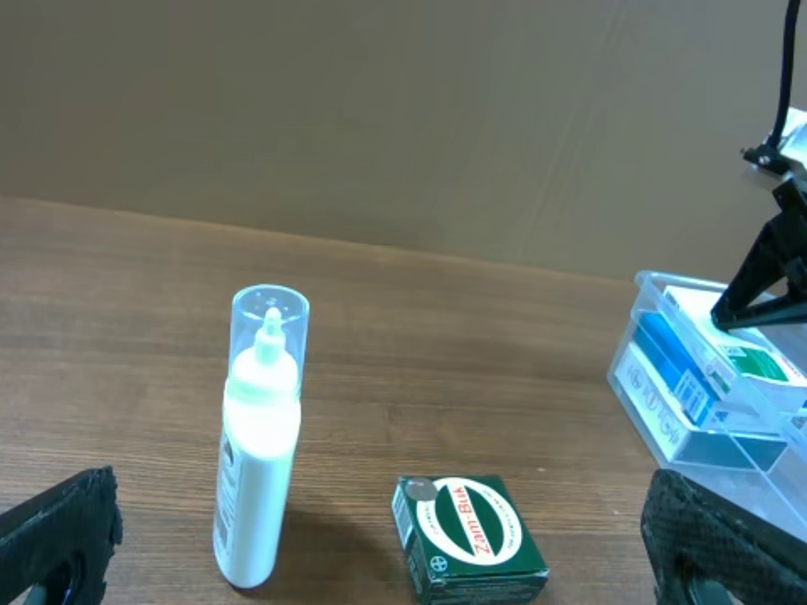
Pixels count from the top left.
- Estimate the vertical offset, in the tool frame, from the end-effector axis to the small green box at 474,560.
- Down: 15.4 centimeters
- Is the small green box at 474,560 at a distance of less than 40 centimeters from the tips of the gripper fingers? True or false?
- True
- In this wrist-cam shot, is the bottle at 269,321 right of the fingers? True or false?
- False
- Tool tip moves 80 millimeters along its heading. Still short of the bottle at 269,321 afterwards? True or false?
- True
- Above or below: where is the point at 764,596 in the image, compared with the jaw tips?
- Below
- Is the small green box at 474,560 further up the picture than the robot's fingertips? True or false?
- False
